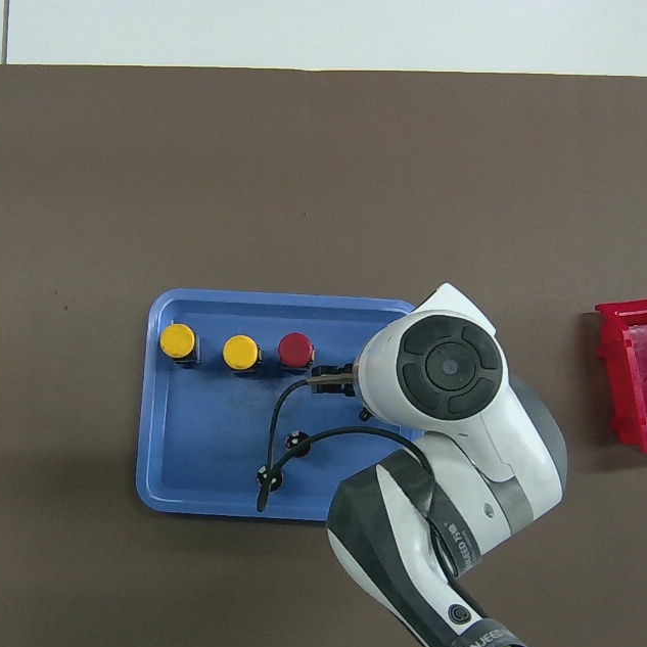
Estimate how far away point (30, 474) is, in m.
0.843
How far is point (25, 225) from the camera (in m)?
0.878
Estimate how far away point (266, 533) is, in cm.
83.8
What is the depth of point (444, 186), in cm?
88.4
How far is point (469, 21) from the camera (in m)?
0.914
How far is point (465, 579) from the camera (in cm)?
83.1
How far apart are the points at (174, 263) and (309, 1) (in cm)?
39.0
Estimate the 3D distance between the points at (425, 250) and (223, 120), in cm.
30.6
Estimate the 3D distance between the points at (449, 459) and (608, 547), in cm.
46.2
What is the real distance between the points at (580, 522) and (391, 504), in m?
0.458
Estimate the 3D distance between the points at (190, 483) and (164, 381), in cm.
12.7
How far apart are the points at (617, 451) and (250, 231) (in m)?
0.523
